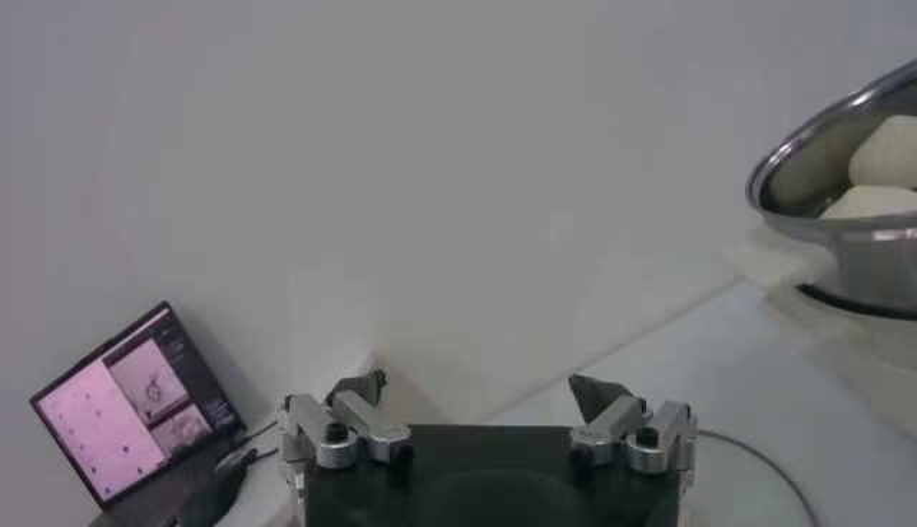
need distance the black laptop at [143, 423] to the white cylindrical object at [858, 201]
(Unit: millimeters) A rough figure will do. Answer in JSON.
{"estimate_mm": 996}

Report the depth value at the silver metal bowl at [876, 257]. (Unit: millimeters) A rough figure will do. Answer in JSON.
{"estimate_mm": 277}

